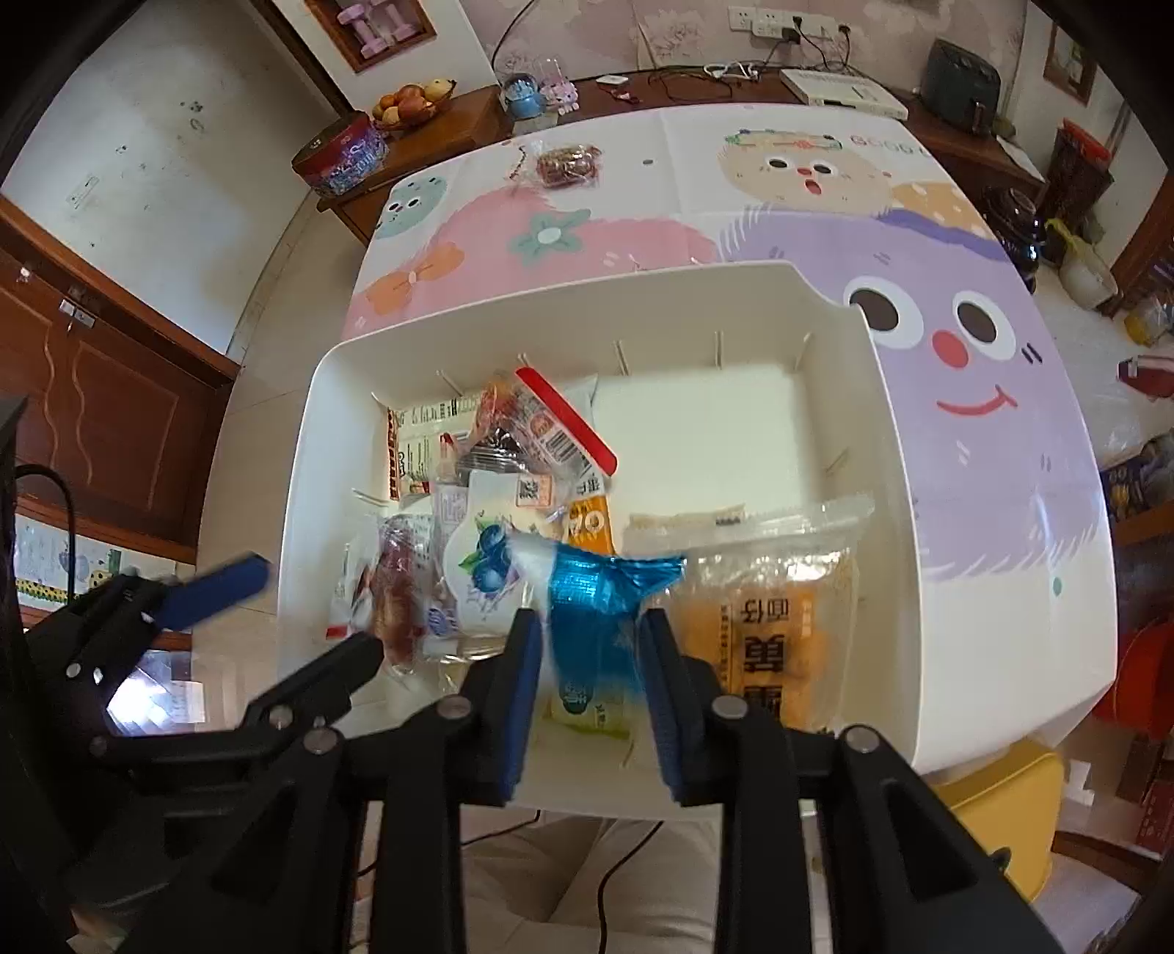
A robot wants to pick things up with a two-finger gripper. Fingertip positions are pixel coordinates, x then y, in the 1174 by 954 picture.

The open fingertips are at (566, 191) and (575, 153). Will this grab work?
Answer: Yes

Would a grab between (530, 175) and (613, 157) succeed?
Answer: Yes

